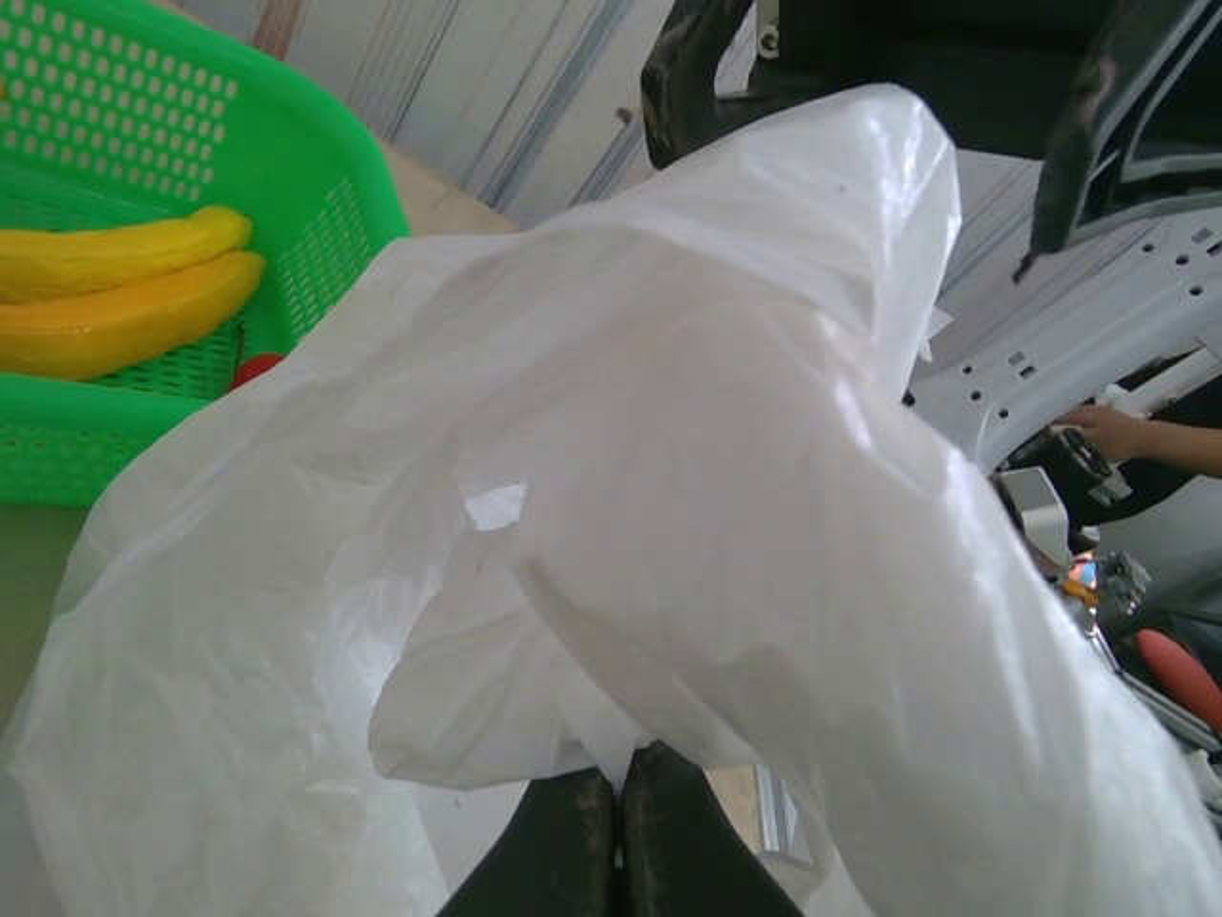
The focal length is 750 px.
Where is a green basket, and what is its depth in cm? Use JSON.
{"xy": [138, 115], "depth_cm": 37.3}
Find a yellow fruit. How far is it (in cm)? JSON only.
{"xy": [90, 335], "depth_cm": 29.7}
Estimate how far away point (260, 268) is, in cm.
39.5
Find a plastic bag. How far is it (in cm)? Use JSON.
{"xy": [749, 564], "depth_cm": 7.8}
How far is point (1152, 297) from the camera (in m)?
0.390
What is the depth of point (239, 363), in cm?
36.5
